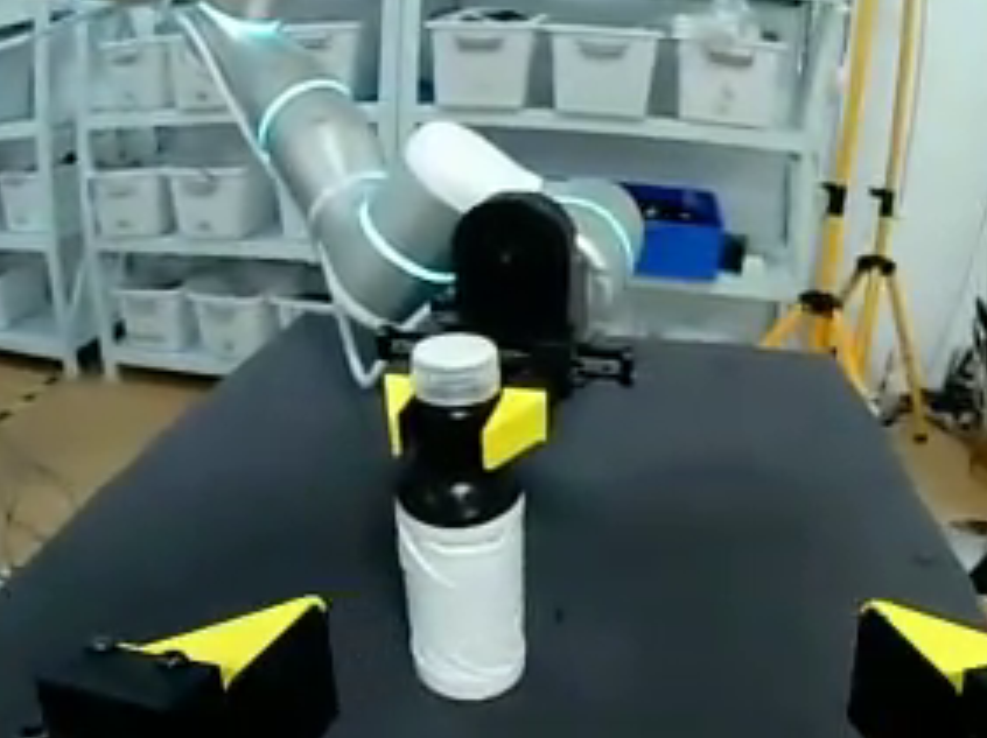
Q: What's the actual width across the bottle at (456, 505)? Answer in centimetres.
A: It measures about 6.0 centimetres.
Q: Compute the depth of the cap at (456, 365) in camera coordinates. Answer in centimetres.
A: Close to 31.9 centimetres.
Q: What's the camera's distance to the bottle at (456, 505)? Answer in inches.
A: Roughly 12.9 inches.
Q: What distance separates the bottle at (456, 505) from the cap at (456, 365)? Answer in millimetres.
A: Just about 65 millimetres.
